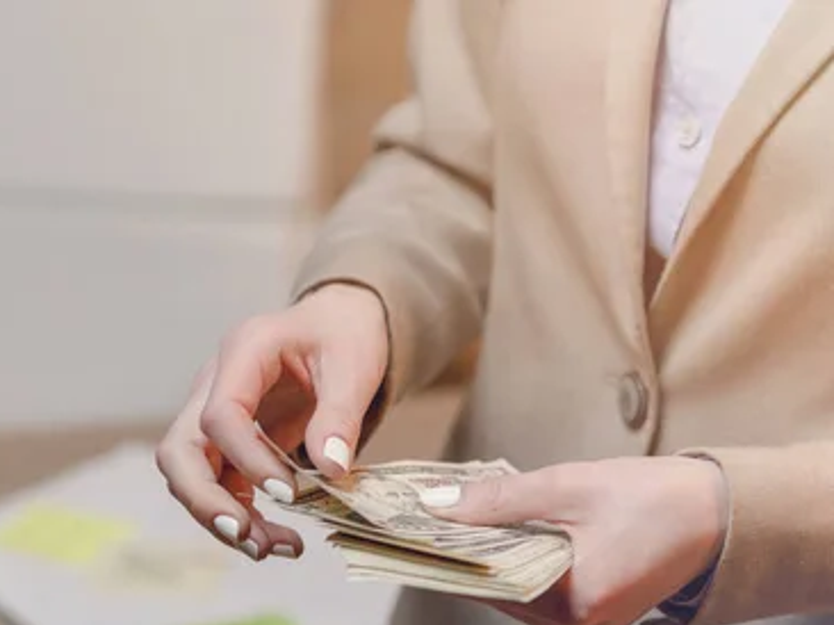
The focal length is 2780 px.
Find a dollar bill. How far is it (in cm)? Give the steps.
Pixel: (424, 537)
Endpoints: (276, 452), (566, 571)
Span in pixels = sqrt((566 - 276)^2 + (571 - 452)^2) = 313 px
Actual span ≈ 13.5 cm
Distance = focal length * actual span / span in pixels = 2780 * 13.5 / 313 = 119.9 cm
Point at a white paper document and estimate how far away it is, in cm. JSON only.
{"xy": [151, 596], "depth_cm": 178.6}
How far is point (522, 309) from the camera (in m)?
1.372
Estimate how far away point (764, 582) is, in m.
1.209
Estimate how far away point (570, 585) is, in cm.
119.0
